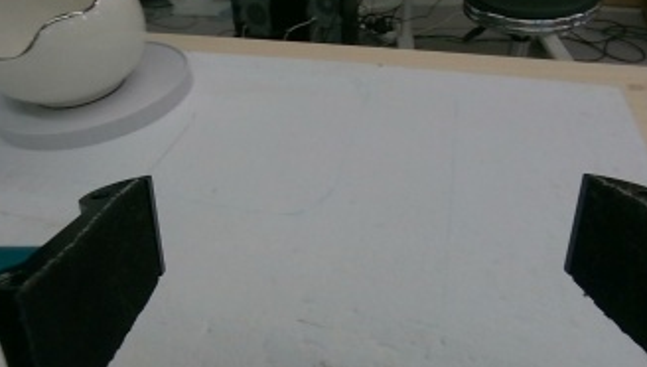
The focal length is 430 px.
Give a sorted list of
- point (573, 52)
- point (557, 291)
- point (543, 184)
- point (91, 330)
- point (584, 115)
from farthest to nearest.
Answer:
point (573, 52) → point (584, 115) → point (543, 184) → point (557, 291) → point (91, 330)

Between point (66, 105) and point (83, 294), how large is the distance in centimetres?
32.7

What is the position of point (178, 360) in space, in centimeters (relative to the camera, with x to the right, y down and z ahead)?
(-6.6, 8.0, 19.4)

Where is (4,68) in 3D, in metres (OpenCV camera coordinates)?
(-0.217, -0.079, 0.285)

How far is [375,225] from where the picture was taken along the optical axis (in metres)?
0.249

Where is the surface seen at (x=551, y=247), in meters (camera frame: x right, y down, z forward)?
(0.123, 0.035, 0.233)

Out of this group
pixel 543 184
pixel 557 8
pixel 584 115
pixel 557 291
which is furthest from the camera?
pixel 557 8

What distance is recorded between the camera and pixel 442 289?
217 mm

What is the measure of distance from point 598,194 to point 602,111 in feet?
0.955

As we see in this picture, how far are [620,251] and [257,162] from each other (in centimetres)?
24.1

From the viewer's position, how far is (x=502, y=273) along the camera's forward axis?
22.3 cm

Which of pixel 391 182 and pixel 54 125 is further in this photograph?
pixel 54 125

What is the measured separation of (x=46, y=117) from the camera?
333mm

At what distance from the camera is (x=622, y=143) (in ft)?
0.970

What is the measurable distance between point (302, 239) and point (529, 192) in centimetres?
14.2

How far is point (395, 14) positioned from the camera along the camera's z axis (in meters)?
2.085

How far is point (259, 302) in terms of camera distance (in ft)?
0.706

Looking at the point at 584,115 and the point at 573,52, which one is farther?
the point at 573,52

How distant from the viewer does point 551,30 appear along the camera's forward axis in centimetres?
100.1

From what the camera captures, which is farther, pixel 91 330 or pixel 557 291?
pixel 557 291

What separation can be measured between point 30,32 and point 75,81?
0.333ft

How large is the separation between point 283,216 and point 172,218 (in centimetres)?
6.8

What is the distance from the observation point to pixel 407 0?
176.4cm
